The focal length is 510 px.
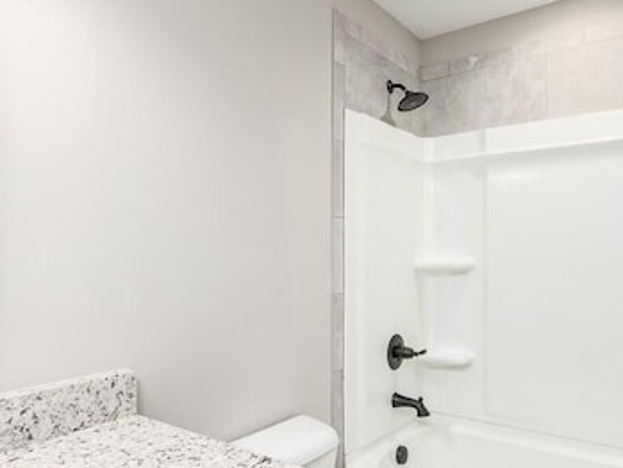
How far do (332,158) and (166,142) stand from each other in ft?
2.60

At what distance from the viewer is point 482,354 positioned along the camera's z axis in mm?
2394

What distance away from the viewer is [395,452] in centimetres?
216

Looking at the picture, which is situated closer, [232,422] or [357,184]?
[232,422]

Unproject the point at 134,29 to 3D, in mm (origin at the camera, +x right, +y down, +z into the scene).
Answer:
(-451, -520, 1350)

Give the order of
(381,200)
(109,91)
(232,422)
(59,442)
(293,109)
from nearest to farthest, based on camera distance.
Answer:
(59,442), (109,91), (232,422), (293,109), (381,200)

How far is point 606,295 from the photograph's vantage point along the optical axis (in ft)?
6.90

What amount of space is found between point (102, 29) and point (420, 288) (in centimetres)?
182

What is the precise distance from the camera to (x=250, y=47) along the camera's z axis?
5.58 ft

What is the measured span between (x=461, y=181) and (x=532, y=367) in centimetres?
93

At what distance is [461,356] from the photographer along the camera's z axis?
2.40 metres

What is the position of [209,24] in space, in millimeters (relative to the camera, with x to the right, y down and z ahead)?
(-300, -618, 1560)

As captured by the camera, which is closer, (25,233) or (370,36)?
(25,233)

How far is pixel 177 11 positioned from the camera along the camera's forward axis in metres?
1.46

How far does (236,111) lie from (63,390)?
0.94 metres

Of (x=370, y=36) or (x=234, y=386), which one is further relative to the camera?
(x=370, y=36)

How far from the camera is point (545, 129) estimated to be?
7.48 feet

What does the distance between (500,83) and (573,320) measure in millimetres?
1163

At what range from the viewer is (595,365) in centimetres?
211

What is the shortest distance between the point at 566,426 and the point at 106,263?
1.99 metres

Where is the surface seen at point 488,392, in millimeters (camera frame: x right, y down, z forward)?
(836, 749, 2365)

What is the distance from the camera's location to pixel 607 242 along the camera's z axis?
83.1 inches

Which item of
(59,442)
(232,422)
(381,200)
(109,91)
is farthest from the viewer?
(381,200)
